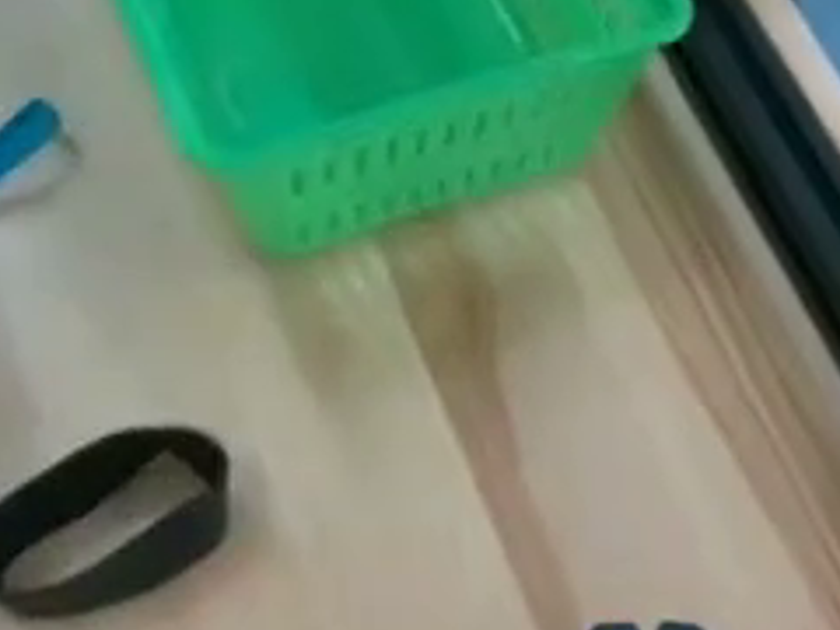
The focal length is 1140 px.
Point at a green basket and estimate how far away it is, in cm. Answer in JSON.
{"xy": [407, 5], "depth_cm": 31.0}
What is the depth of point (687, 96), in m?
0.307
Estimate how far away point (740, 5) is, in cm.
30.1
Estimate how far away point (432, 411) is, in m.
0.265
